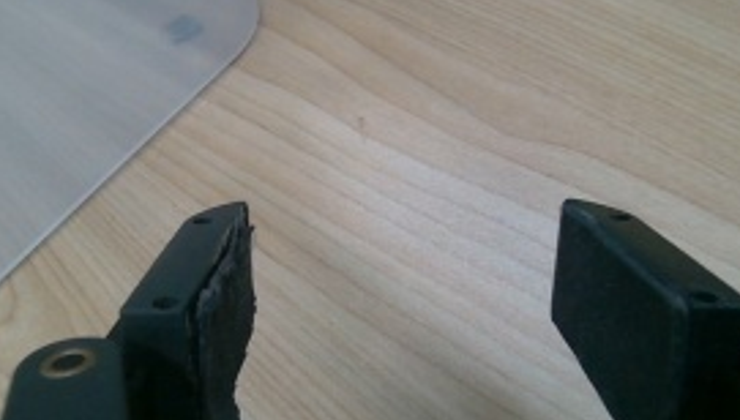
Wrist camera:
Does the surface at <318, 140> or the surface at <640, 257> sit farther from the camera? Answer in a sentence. Of the surface at <318, 140> and the surface at <640, 257>, the one sitting further away is the surface at <318, 140>.
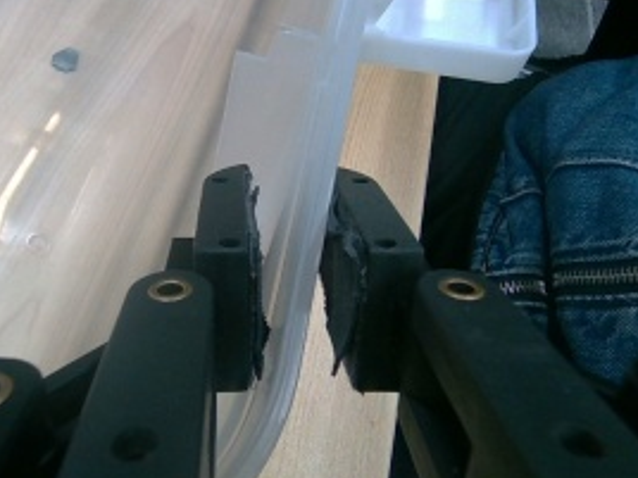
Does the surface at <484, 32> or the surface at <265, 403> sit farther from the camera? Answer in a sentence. Of the surface at <484, 32> and the surface at <265, 403>, the one sitting further away is the surface at <484, 32>.
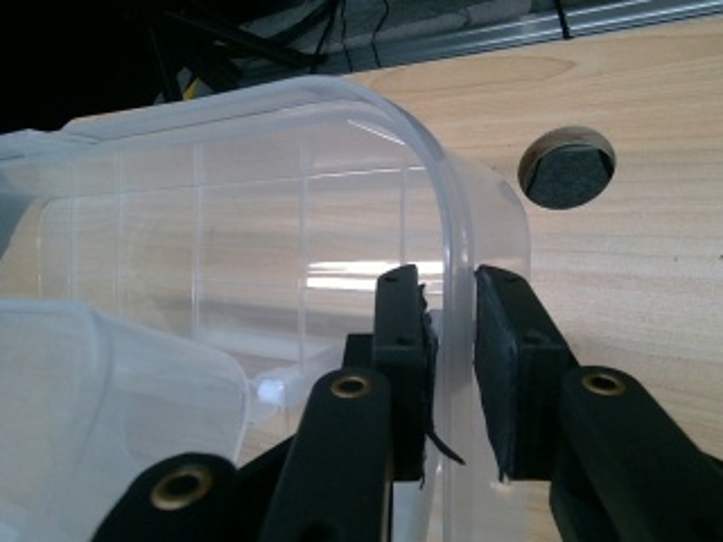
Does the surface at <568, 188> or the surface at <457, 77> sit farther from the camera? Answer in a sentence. Of the surface at <568, 188> and the surface at <457, 77>, the one sitting further away is the surface at <457, 77>.
